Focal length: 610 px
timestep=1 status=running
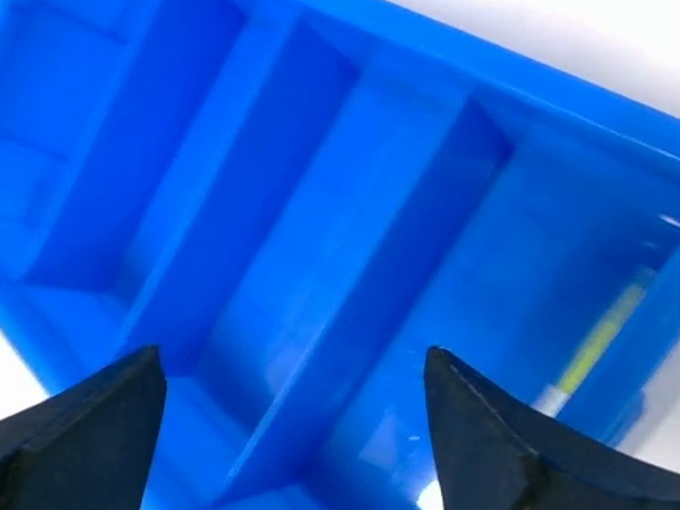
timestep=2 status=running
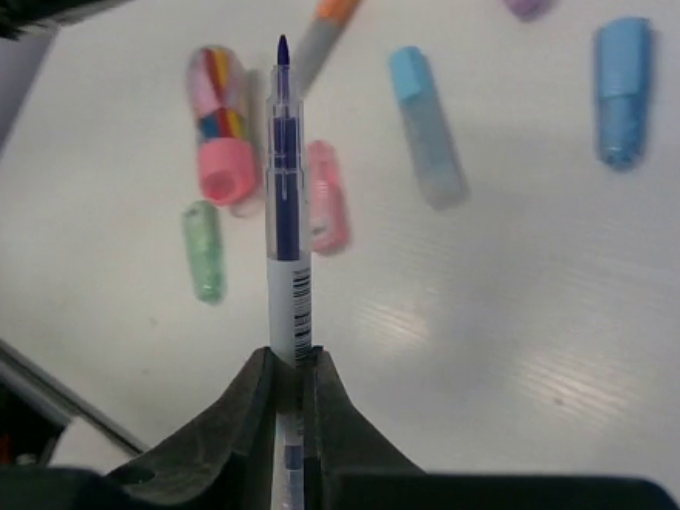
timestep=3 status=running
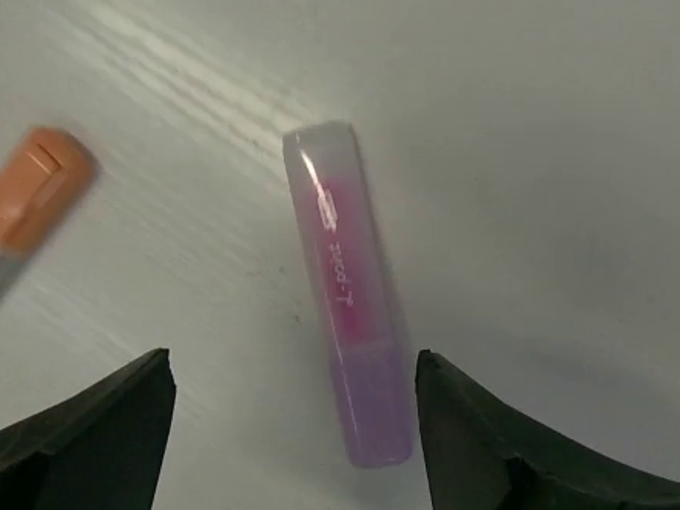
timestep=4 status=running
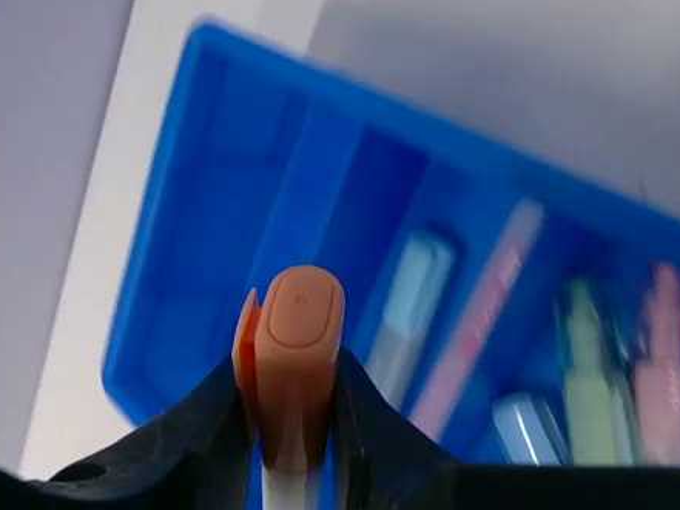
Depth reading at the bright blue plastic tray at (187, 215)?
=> 30.2 centimeters.
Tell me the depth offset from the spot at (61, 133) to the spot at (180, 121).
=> -16.8 centimeters.
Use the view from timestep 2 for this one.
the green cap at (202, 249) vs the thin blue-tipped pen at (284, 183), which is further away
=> The green cap.
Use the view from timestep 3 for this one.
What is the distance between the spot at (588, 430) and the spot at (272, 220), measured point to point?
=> 13.7 centimeters.
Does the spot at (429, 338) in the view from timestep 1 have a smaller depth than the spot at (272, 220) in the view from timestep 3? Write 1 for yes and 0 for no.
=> 0
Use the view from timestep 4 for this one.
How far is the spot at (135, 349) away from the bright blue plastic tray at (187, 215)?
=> 7.9 centimeters.
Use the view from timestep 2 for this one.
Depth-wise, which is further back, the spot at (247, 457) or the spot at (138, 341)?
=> The spot at (138, 341).
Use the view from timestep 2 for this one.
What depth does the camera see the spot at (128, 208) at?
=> 53.8 centimeters.
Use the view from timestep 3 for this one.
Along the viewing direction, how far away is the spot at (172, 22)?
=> 21.2 centimeters.
